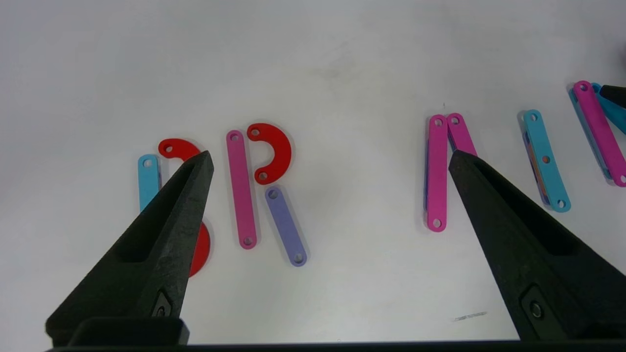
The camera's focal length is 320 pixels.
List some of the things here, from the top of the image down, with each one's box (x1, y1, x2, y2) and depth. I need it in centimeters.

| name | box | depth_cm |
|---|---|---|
| pink plastic strip | [573, 81, 626, 187] | 35.3 |
| blue plastic strip | [592, 83, 626, 134] | 36.6 |
| blue plastic strip | [523, 110, 571, 212] | 34.5 |
| pink plastic strip | [447, 113, 477, 156] | 35.1 |
| pink plastic strip | [426, 115, 447, 232] | 33.7 |
| red curved plastic piece | [247, 123, 291, 185] | 34.2 |
| pink plastic strip | [226, 130, 257, 249] | 34.0 |
| red curved plastic piece | [158, 138, 210, 277] | 34.7 |
| blue plastic strip | [137, 154, 160, 212] | 32.9 |
| blue plastic strip | [265, 186, 307, 266] | 32.8 |

